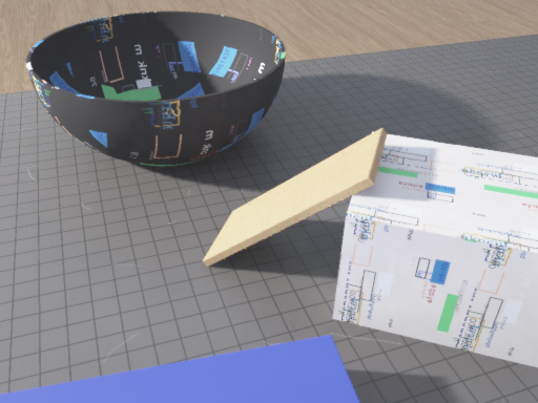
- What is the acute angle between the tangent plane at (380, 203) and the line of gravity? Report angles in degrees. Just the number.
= 90
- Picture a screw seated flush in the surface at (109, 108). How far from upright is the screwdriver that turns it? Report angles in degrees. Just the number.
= 88
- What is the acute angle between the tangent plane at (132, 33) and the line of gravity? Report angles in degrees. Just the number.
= 9
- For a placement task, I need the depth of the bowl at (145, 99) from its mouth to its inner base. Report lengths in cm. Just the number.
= 6.8
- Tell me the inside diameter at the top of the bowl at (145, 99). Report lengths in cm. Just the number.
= 18.4
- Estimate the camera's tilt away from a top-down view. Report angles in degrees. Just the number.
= 54
